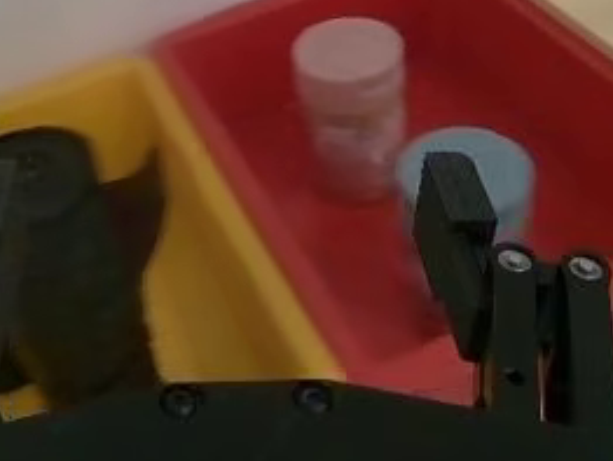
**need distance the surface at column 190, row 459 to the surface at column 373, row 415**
Estimated: 0.9 in.

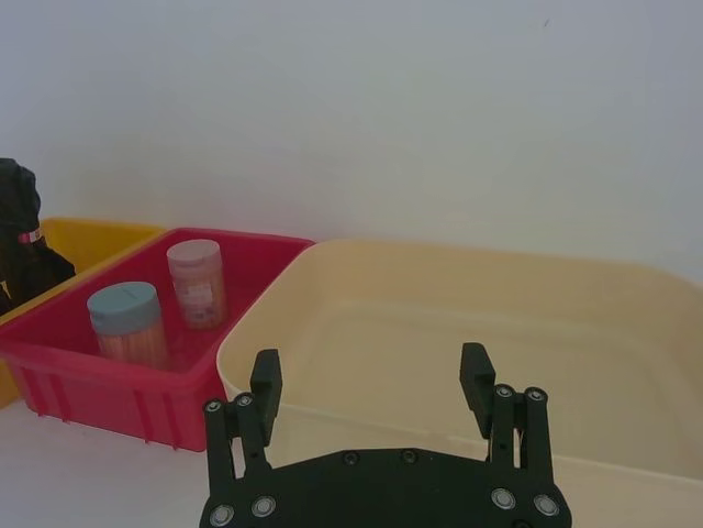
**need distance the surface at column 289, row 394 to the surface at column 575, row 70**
Estimated: 14.2 in.

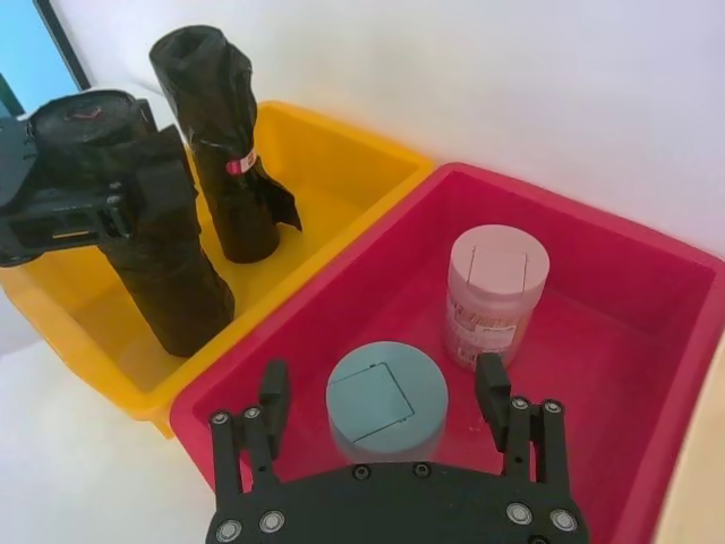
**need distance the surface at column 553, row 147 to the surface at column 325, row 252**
Estimated: 6.0 in.

